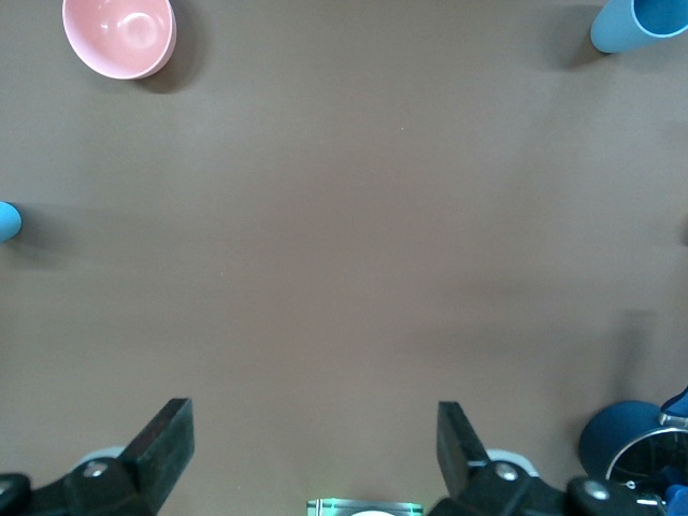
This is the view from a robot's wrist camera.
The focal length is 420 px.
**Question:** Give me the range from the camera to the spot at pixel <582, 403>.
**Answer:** 65.6 centimeters.

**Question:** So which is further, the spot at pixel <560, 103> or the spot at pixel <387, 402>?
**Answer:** The spot at pixel <387, 402>.

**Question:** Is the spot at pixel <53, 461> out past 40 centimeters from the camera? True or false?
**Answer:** True.

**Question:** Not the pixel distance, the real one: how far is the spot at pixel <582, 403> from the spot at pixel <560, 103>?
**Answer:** 46.0 centimeters.

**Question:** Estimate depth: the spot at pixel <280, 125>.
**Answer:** 58.0 centimeters.

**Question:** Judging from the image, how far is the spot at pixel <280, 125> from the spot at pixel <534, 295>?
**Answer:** 44.8 centimeters.

